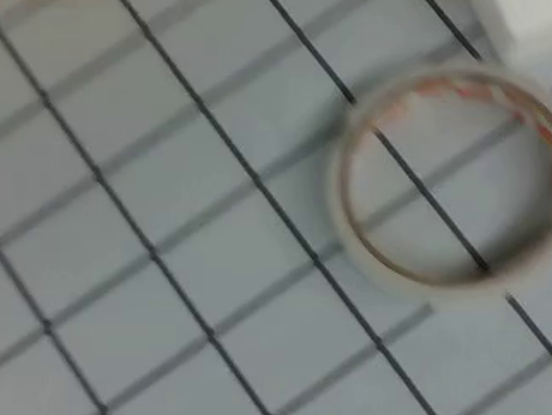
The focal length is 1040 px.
Can you tell how far the point at (330, 26) is from the camera (cm)?
Approximately 41.2 cm
What's the depth to the point at (412, 391) (cm)?
Approximately 36.9 cm
Give me the range from the camera to the point at (155, 138). [cm]
Approximately 40.6 cm
What distance is the point at (203, 126) from the camera at (cm)?
Approximately 40.5 cm
What's the depth to the point at (76, 398) (cm)?
Approximately 38.0 cm
